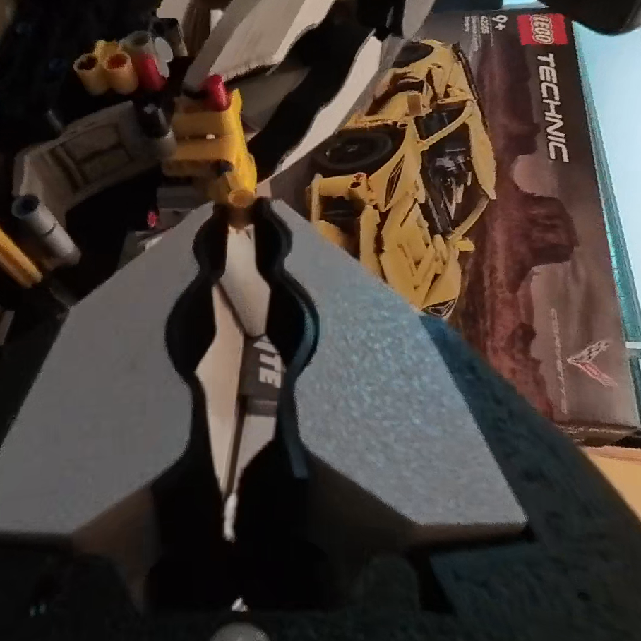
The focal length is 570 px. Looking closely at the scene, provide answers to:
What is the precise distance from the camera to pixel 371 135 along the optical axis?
0.48m

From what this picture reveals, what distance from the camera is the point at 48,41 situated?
13.8 cm

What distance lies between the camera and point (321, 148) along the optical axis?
483 mm

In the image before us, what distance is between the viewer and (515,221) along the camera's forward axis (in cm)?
45.0

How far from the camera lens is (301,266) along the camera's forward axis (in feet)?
0.36

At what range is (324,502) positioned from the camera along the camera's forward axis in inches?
2.84

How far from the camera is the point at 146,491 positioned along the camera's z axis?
68 mm

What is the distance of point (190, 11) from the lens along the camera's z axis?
0.29m
